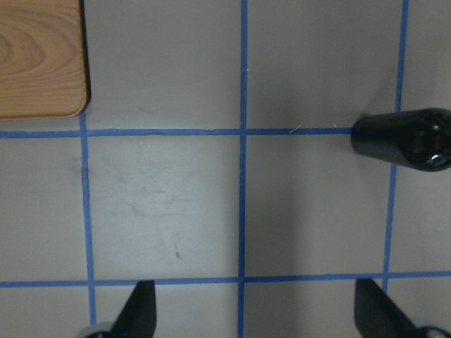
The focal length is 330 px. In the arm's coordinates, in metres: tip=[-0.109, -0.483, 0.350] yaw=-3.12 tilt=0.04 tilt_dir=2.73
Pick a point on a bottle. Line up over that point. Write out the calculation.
Bottle: at (412, 139)
Spot straight below the gripper: (227, 179)
Offset right in the picture ≈ 0.199 m
Offset up in the picture ≈ 0.066 m
Picture right, in the arm's axes = (cos(yaw), sin(yaw)) = (cos(-3.12), sin(-3.12)) = (-1.000, -0.022)
Picture up, in the arm's axes = (-sin(yaw), cos(yaw)) = (0.022, -1.000)
Move = offset right × picture right + offset up × picture up = 0.199 × (-1.000, -0.022) + 0.066 × (0.022, -1.000) = (-0.198, -0.070) m
Goal = tip + move = (-0.109, -0.483) + (-0.198, -0.070) = (-0.307, -0.553) m
Distance to move = √((-0.198)² + (-0.070)²) = 0.210 m
Lined up already (within 0.02 m)? 0.210 ≥ 0.02, so no
